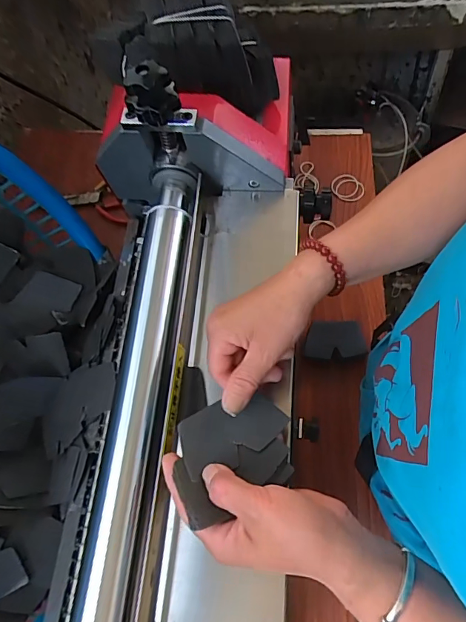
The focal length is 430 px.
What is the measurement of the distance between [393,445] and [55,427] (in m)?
0.371

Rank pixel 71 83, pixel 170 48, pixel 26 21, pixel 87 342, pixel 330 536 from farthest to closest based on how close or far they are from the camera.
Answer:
pixel 71 83 → pixel 26 21 → pixel 87 342 → pixel 170 48 → pixel 330 536

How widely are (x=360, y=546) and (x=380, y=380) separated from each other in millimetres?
122

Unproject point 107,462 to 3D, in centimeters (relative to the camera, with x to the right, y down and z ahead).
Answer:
(-11.2, 14.5, 43.7)

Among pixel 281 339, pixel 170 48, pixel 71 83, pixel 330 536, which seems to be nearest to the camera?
pixel 330 536

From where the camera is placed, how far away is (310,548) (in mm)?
265

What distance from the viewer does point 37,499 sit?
0.493 metres

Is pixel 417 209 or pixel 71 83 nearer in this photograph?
pixel 417 209

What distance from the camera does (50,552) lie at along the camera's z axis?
0.480m

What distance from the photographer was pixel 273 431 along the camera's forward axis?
347 millimetres

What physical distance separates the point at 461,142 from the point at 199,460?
13.62 inches

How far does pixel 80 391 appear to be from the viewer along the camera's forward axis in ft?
1.593

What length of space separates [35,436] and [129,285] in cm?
20.5

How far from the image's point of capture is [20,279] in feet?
1.853

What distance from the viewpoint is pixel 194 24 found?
0.446 meters

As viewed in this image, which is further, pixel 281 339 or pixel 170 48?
pixel 170 48

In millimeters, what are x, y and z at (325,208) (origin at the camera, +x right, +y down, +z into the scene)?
(115, -120, 499)

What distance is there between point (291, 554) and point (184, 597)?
12.7cm

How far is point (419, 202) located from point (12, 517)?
496mm

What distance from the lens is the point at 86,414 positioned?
46.7 cm

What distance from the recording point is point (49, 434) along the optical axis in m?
0.512

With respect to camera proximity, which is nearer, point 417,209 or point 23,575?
point 417,209

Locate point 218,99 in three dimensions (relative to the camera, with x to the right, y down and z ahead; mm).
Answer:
(-9, -227, 478)
